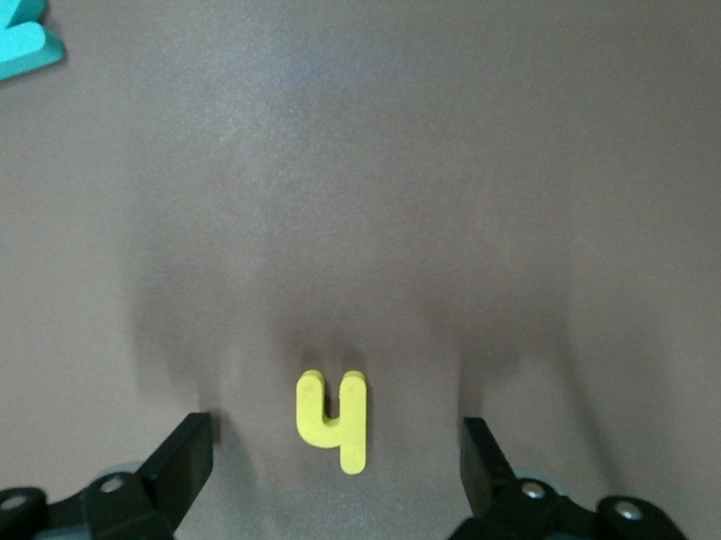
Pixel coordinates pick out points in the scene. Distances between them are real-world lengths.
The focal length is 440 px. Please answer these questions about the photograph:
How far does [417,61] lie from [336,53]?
0.087 feet

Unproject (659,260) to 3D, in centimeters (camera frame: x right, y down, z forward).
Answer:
(9.8, -0.5, 14.4)

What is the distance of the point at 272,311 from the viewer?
0.148 m

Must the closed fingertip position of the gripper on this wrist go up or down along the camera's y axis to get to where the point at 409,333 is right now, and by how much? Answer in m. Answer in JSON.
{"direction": "up", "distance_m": 0.042}

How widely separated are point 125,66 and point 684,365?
21.2cm

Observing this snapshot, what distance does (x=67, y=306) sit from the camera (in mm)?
148

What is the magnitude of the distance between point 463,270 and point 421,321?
22 mm

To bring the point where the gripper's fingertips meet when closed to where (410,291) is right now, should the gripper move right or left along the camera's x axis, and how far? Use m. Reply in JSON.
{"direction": "right", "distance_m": 0.026}

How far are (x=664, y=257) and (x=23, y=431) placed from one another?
228 millimetres

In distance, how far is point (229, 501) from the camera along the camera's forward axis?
6.03 inches

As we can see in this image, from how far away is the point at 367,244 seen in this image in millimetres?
145

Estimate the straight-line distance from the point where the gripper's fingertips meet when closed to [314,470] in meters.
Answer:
0.016

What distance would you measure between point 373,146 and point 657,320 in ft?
0.366

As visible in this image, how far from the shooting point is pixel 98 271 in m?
0.147

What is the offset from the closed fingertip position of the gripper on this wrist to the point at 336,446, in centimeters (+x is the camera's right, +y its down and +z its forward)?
(0.1, -0.3, -1.5)

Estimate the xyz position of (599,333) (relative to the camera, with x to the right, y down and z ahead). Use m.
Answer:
(0.080, 0.020, 0.146)

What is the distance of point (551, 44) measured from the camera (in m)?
0.140

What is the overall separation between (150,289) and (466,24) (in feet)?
0.448

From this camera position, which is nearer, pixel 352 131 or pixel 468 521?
pixel 468 521

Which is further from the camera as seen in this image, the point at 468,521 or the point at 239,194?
the point at 239,194

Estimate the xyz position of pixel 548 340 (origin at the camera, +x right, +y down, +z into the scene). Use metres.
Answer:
(0.062, 0.022, 0.147)

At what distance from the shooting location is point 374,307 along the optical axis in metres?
0.147

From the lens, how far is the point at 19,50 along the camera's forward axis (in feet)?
0.444

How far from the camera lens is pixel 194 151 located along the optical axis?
0.144 metres

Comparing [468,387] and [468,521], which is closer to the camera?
[468,521]
